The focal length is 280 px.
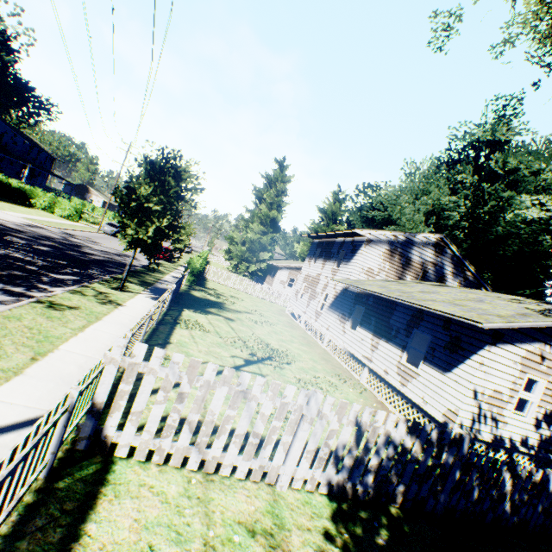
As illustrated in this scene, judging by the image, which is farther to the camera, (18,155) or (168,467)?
(18,155)

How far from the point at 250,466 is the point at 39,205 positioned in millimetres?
43482

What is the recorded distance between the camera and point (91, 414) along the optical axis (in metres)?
4.26

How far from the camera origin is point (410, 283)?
17609 millimetres

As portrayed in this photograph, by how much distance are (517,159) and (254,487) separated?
39064mm

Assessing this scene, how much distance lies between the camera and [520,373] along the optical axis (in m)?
9.38

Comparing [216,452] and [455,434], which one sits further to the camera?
[455,434]

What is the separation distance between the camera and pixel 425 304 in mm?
10539

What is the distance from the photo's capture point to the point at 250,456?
492 centimetres

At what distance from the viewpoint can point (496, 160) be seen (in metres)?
31.8

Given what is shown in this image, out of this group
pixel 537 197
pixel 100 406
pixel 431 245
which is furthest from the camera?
pixel 537 197

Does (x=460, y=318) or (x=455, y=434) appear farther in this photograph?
(x=460, y=318)

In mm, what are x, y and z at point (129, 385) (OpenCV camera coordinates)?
(-2297, 1728, 4336)

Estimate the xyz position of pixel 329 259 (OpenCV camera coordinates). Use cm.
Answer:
(441, -140, 2297)

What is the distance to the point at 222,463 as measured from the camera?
484 centimetres

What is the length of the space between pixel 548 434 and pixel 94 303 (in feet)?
57.1

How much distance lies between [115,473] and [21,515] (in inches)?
44.1

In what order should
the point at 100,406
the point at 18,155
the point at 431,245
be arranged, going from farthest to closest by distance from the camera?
the point at 18,155 → the point at 431,245 → the point at 100,406

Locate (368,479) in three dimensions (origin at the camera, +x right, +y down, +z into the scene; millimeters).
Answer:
(1863, 4099, 5547)

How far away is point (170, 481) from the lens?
4441 millimetres

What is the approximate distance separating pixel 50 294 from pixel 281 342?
10762 mm

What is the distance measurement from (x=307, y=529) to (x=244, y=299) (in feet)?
73.4

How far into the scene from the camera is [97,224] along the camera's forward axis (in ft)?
140
